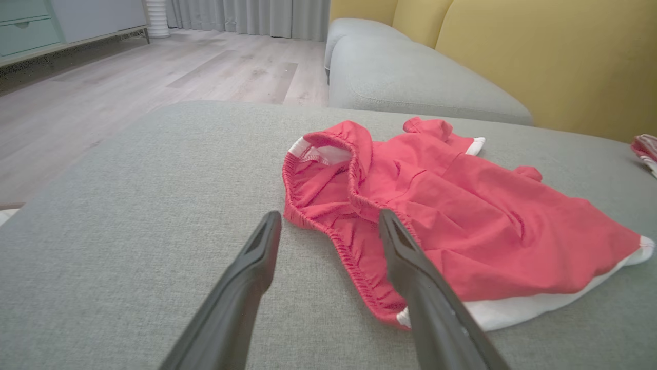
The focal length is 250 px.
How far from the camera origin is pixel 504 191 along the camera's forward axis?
248 millimetres

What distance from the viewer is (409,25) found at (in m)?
1.926

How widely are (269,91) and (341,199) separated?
157.1cm

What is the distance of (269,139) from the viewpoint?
33.5 centimetres

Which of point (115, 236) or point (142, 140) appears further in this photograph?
point (142, 140)

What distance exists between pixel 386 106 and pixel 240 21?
359.1cm

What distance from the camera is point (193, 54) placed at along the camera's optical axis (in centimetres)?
221.9

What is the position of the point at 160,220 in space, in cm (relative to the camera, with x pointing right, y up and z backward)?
(-14.9, -2.1, -21.9)

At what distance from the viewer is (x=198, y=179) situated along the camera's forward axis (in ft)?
0.863

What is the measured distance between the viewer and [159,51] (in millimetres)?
2206

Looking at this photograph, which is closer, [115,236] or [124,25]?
[115,236]

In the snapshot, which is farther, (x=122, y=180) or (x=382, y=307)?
(x=122, y=180)

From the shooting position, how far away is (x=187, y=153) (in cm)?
30.0

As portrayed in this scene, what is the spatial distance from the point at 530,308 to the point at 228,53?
2800 millimetres

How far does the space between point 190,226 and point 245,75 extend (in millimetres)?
1905

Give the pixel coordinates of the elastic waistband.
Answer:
(328, 230)

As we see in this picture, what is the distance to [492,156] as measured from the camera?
338 millimetres

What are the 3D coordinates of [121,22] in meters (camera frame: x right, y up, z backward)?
(-1.769, 1.483, -2.026)
